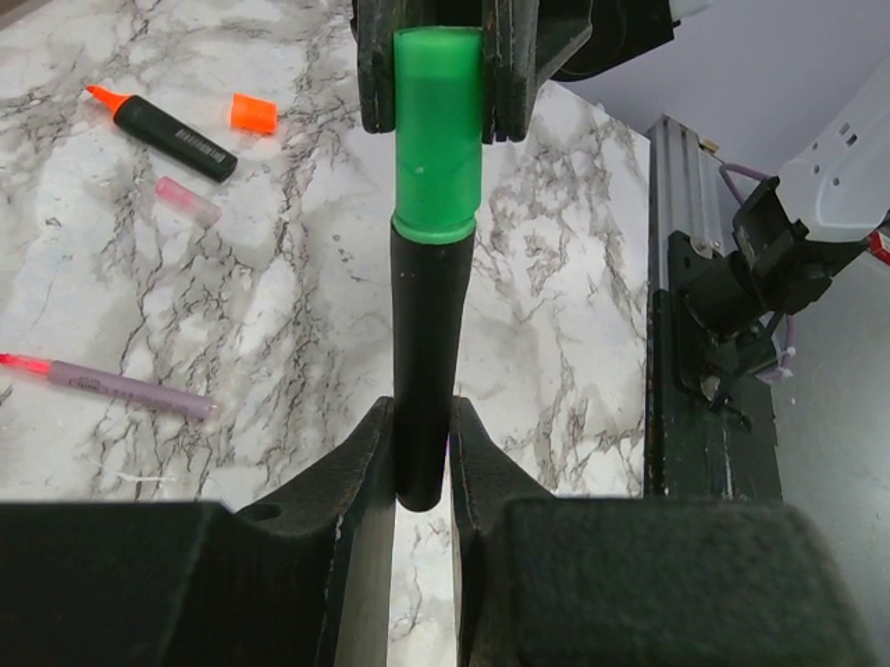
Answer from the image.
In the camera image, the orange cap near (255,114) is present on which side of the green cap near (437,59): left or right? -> Left.
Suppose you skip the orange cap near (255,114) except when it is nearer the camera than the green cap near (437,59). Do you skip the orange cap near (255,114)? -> Yes.
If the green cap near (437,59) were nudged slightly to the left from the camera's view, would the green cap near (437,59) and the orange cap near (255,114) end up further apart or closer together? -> Closer together.
